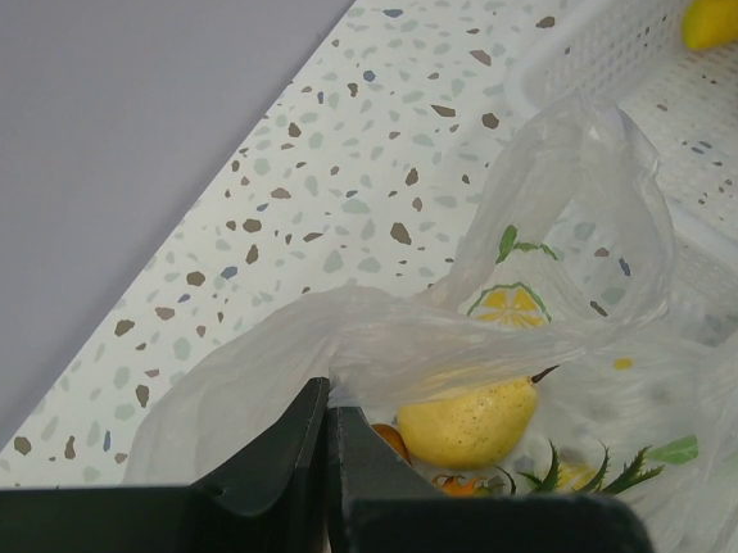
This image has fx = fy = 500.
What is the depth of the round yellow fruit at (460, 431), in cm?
32.3
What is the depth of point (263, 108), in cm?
51.7
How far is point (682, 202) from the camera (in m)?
0.397
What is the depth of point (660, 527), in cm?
30.7
